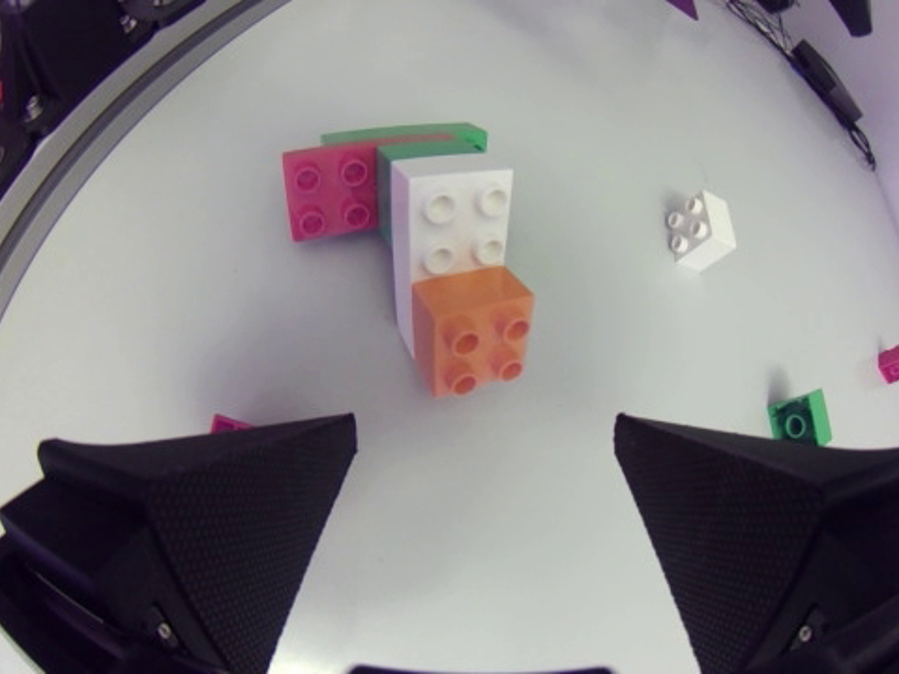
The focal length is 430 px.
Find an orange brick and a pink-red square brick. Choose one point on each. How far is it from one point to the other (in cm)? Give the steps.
Orange brick: at (472, 306), depth ≈ 11.5 cm
Pink-red square brick: at (330, 186), depth ≈ 12.9 cm
Offset in the image plane ≈ 6.2 cm
Depth offset = 12.9 - 11.5 = 1.4 cm
Total distance = sqrt(offset in the image plane^2 + depth offset^2) = sqrt(6.2^2 + 1.4^2) = 6.4 cm
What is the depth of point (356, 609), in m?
0.11
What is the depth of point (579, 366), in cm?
17.5
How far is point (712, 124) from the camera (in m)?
0.31
